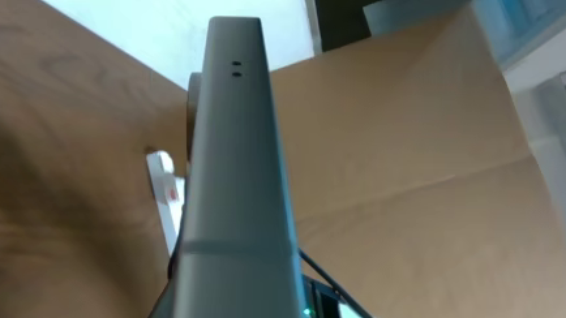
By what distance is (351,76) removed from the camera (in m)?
1.13

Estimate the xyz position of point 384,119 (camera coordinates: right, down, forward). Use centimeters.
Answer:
(25.1, -10.2, 109.9)

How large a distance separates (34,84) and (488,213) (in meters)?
0.97

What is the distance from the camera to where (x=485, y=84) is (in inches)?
41.41

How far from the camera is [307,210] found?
112.1cm

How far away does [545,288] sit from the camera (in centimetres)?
100.0

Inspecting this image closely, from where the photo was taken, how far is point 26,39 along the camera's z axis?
500 mm

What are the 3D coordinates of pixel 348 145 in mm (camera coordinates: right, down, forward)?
(165, -36, 1112)

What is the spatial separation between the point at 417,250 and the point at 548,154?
2.92 metres

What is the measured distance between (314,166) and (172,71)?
43.7 centimetres

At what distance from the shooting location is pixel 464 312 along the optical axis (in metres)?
1.02

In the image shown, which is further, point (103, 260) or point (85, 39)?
point (85, 39)

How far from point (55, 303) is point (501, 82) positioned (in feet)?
3.37

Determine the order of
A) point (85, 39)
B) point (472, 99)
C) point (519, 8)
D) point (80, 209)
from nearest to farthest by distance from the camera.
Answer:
point (80, 209) → point (85, 39) → point (472, 99) → point (519, 8)

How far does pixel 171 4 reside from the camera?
68.5cm

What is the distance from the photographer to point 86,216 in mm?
531

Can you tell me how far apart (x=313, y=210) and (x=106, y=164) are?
62.1 cm

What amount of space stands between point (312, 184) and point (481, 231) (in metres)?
0.41

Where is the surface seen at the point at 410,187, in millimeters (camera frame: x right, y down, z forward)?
(306, 67, 1073)

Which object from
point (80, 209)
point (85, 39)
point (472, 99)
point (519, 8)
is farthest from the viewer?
point (519, 8)

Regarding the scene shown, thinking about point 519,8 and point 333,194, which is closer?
point 333,194

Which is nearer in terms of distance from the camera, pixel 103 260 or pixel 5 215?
pixel 5 215

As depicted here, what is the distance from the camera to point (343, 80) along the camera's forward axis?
1131mm
